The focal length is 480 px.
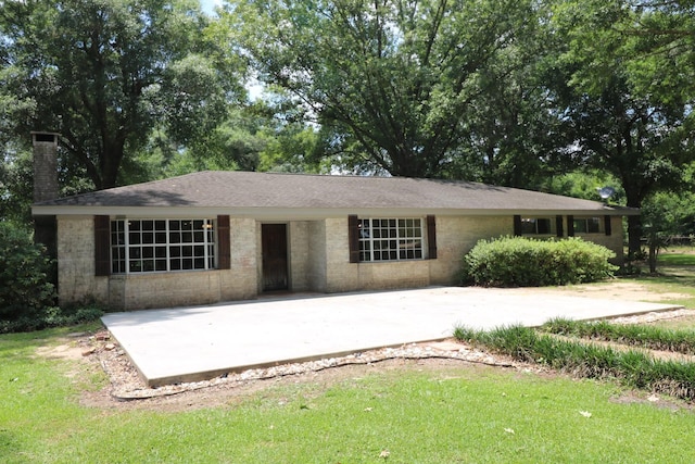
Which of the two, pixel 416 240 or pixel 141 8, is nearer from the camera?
pixel 416 240

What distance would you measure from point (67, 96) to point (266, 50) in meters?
10.0

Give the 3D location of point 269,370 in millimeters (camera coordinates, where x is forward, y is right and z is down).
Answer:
(5715, -932, 1655)

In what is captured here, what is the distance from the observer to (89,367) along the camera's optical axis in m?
6.30

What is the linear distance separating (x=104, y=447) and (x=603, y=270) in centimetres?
1636

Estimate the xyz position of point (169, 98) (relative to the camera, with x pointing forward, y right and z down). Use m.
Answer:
(20.91, -7.79, -5.86)

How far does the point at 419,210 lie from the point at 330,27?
50.9 ft

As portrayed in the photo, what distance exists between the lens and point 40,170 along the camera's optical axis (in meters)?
12.4

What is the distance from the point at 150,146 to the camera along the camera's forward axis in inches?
1069

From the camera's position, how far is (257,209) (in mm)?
12648

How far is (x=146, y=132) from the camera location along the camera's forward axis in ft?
71.6

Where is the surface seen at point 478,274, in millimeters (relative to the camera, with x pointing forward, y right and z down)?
(15562, 4275, 1384)

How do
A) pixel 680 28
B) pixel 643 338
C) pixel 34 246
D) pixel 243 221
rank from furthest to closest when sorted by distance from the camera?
pixel 680 28 → pixel 243 221 → pixel 34 246 → pixel 643 338

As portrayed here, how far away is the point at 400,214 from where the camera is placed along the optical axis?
593 inches

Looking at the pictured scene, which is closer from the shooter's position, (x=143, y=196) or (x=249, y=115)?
(x=143, y=196)

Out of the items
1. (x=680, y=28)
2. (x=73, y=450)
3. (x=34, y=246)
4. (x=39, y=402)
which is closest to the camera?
(x=73, y=450)

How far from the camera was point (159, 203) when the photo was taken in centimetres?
1145

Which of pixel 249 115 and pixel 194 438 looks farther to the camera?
pixel 249 115

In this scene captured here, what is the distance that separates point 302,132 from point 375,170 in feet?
19.3

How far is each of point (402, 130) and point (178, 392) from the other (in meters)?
24.1

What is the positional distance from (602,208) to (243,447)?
19608mm

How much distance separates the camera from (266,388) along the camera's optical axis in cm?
504

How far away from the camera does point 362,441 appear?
3.62m
